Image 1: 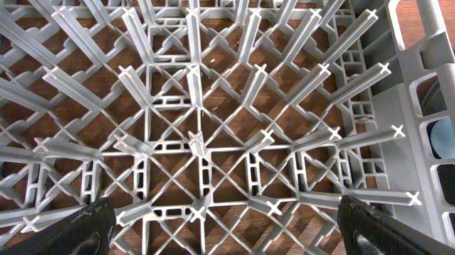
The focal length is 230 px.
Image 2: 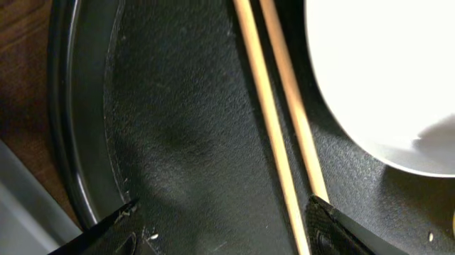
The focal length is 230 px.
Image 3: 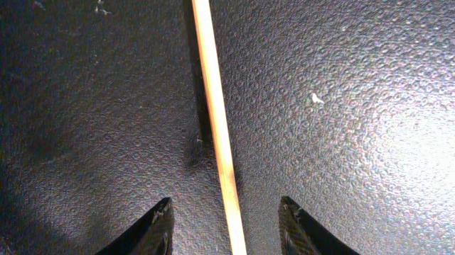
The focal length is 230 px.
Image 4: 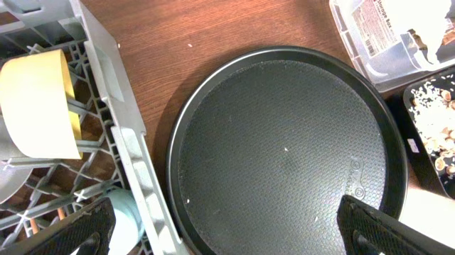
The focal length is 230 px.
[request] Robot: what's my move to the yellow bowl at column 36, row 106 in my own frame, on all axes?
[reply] 16.4 centimeters to the left, 0.2 centimeters up, 11.4 centimeters forward
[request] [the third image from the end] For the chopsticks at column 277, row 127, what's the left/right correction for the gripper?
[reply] 2.8 centimeters to the right
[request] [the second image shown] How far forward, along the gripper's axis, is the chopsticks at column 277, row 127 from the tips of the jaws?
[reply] Approx. 4.2 centimeters
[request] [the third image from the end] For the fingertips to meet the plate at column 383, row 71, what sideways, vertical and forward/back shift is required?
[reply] 8.4 centimeters to the right, 4.6 centimeters up, 5.3 centimeters forward
